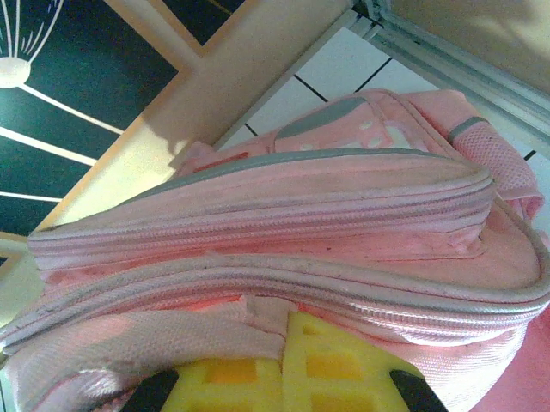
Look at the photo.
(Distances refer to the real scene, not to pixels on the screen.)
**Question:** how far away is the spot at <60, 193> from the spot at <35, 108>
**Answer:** 12.5 centimeters

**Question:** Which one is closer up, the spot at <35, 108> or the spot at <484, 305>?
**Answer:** The spot at <484, 305>

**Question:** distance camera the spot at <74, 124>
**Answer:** 39.4 centimeters

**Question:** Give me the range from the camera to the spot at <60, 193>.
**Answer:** 44.5 centimeters

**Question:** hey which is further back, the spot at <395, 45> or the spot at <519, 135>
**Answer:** The spot at <395, 45>

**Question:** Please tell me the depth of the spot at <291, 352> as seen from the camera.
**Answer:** 7.0 centimeters

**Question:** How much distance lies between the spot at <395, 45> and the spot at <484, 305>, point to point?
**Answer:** 43.4 centimeters

